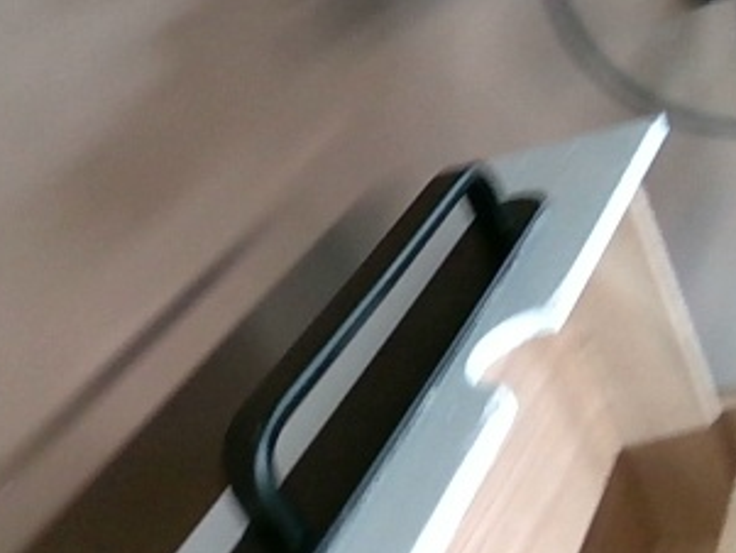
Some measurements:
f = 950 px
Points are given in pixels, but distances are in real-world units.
Please compute the straight-line distance between the point at [473, 483] and the point at [646, 45].
approx. 837 millimeters
How far back from the lens is the point at [473, 483]?
approx. 245 millimeters
I'd like the distance from the camera to the point at [421, 15].
approx. 621 millimeters
Depth estimate for the point at [121, 214], please.
approx. 398 millimeters
